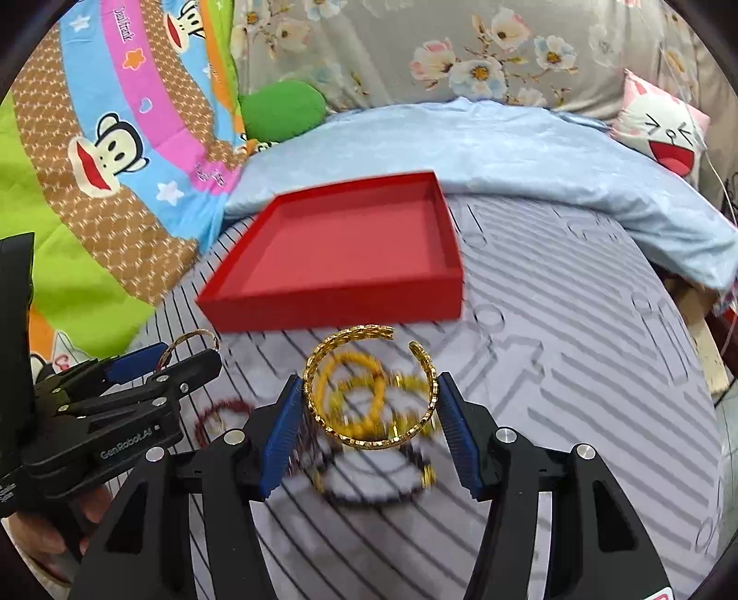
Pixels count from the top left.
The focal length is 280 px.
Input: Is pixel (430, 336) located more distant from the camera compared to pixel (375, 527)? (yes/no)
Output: Yes.
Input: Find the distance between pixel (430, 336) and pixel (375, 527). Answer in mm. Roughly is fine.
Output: Around 146 mm.
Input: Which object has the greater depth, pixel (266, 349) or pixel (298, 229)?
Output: Pixel (298, 229).
